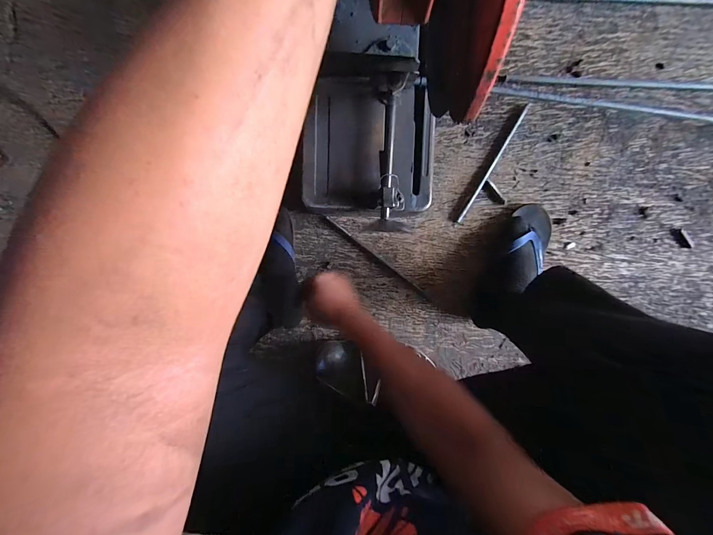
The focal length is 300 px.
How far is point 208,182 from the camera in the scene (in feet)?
0.338

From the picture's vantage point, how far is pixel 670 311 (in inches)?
25.86

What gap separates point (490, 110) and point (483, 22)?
445 mm

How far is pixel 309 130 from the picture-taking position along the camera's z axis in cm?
56.4

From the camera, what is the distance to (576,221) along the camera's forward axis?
0.643 meters

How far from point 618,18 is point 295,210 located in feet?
2.498

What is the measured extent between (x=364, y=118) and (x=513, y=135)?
320mm

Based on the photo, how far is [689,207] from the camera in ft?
2.091

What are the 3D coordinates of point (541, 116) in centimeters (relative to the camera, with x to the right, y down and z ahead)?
(38.8, -31.6, 62.7)

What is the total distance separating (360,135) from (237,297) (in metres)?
0.509

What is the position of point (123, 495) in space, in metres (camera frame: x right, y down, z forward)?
(-0.074, 0.073, 0.096)

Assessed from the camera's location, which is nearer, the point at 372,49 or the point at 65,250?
the point at 65,250

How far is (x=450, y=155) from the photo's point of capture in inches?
25.00

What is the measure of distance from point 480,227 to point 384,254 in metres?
0.215

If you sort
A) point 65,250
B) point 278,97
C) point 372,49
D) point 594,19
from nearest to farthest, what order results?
point 65,250 → point 278,97 → point 372,49 → point 594,19

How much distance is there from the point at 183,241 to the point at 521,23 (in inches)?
31.91

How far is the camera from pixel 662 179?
0.631 metres

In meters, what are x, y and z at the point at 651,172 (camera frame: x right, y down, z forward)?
(0.617, -0.198, 0.626)

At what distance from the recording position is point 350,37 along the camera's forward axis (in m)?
0.539

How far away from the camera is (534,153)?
24.96 inches

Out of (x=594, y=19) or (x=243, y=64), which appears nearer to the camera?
(x=243, y=64)

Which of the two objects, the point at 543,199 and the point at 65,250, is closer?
the point at 65,250

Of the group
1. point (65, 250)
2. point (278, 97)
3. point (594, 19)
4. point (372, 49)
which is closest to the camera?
point (65, 250)
